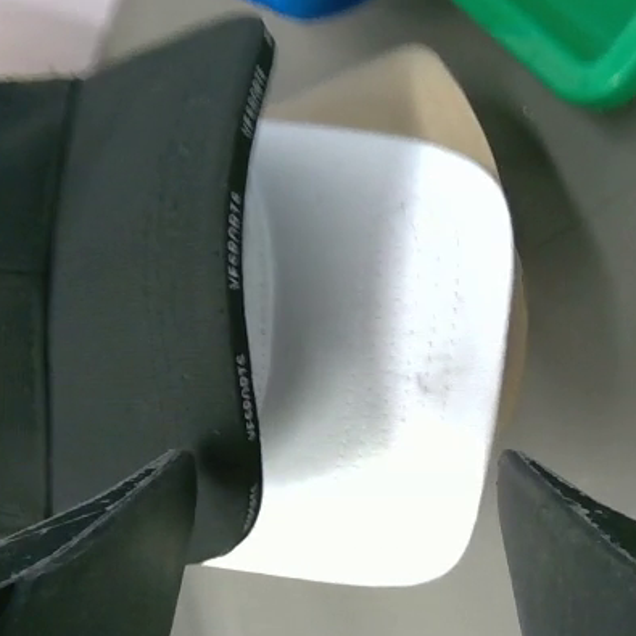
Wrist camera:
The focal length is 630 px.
Q1. Sideways bump of the black hat at column 49, row 338 with the gripper: trailing edge is left or right, camera view?
A1. right

Q2. To drag the black hat at column 49, row 338 away from the centre of the photo, which way should it be pulled, right or left?
A2. left

